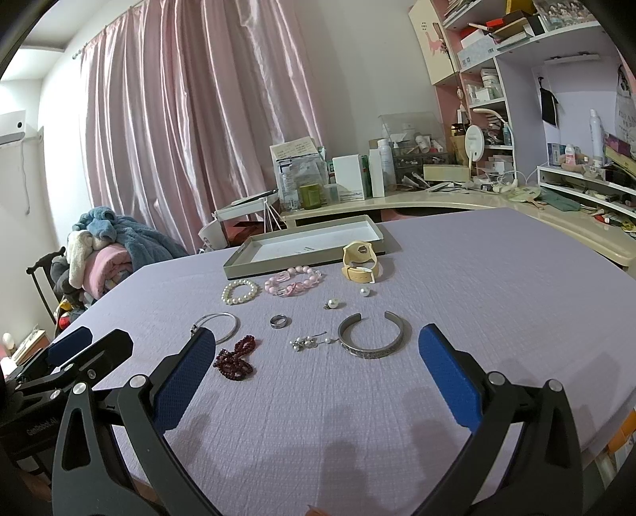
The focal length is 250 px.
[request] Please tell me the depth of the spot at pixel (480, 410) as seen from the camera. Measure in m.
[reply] 0.052
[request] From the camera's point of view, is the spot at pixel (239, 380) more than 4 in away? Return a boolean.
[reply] True
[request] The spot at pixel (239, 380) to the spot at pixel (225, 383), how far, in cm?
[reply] 1.5
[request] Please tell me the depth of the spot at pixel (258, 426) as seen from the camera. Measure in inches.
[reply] 6.2
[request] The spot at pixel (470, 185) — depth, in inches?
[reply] 32.9
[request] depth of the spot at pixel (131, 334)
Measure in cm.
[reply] 30.9
